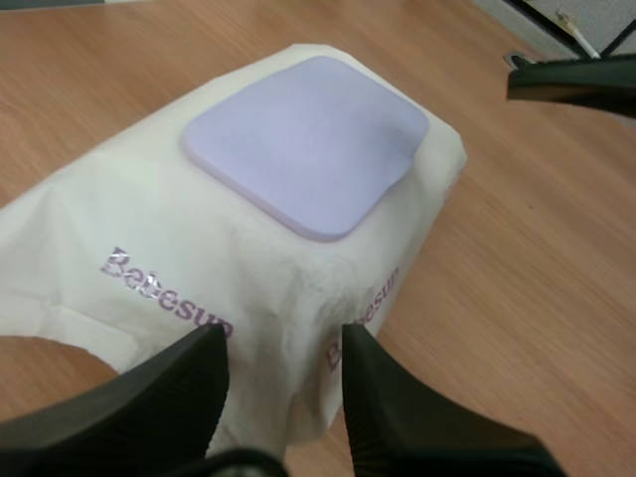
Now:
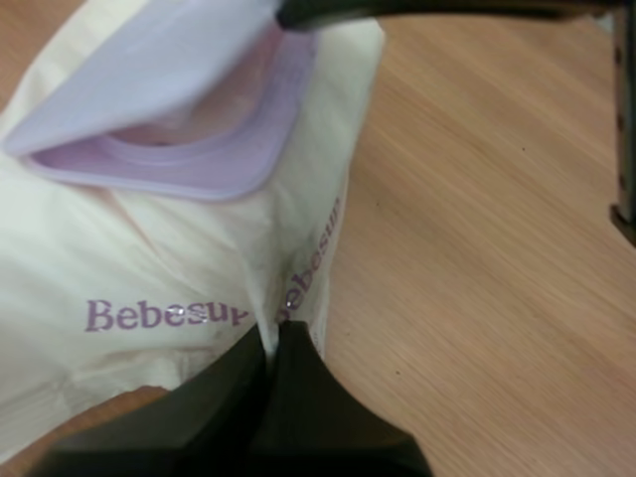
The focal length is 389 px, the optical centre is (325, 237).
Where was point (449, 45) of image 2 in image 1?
[465, 109]
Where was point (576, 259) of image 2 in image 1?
[577, 314]
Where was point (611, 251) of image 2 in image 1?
[610, 309]
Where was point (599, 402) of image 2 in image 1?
[597, 452]
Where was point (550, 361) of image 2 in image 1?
[550, 406]
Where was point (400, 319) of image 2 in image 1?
[413, 353]
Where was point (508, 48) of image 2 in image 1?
[518, 115]
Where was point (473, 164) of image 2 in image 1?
[484, 218]
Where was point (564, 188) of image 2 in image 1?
[567, 246]
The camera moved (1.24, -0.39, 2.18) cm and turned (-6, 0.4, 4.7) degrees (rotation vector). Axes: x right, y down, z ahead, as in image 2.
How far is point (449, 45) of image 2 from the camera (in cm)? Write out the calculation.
Match in image 1: (465, 109)
Lens distortion: small
With the camera's turn undone = (465, 109) rotated by (6, -0.4, -4.7) degrees = (455, 51)
Disparity in x = 455 - 449 = 6 px, too small to triangulate
Depth by eye ≈ 35.1 cm
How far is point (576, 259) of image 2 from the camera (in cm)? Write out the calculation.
Match in image 1: (577, 314)
Lens distortion: small
With the camera's turn undone = (577, 314) rotated by (6, -0.4, -4.7) degrees = (574, 252)
Disparity in y = 252 - 259 = -7 px, too small to triangulate
Depth by eye ≈ 25.4 cm
